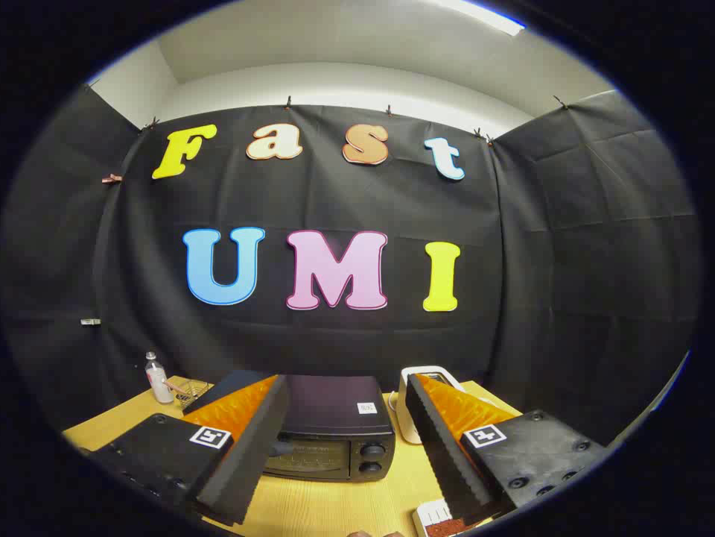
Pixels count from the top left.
Query: Distance between the black toaster oven at pixel [329, 429] and the white rounded appliance at pixel [405, 424] please
[centimetres] Just the number.
Result: 28.2
Query: What's the depth to the black toaster oven at pixel [329, 429] in centimetres? Just the number.
Result: 27.0
Query: So how far is pixel [515, 231] from pixel [499, 274] in centimetres? Just the number.
Result: 25.2
Query: Tell me how far it is between pixel [516, 231] and pixel [446, 413]. [centimetres] Just the number.
Result: 118.1
